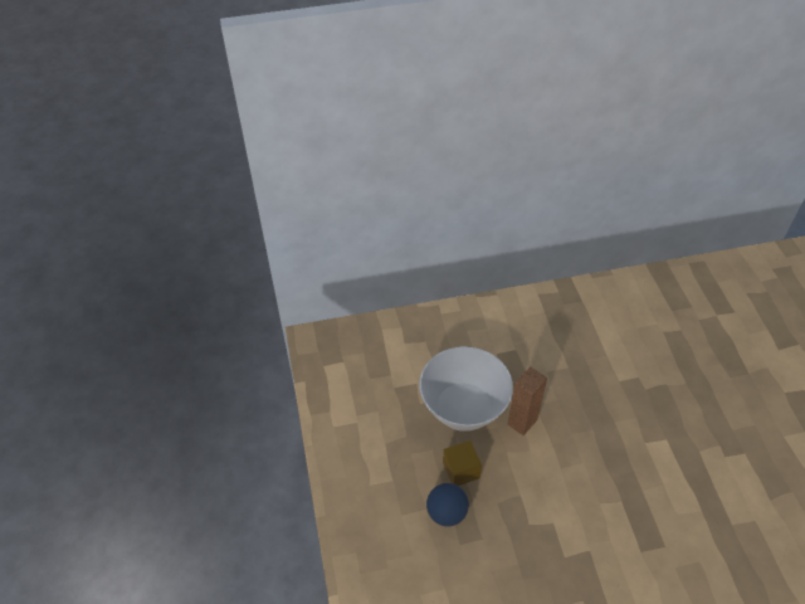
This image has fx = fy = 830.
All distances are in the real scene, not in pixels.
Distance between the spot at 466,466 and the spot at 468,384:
15.2 cm
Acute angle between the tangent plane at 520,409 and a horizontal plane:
90°
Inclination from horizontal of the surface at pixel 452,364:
67°
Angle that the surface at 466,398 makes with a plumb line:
90°
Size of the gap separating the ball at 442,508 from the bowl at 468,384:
7.6 cm
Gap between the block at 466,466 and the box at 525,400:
7.2 cm
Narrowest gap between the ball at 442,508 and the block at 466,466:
1.1 cm
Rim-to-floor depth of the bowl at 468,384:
5.5 cm
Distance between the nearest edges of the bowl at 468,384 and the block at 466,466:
1.6 cm
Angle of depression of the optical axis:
52°
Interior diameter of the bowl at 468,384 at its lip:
12.3 cm
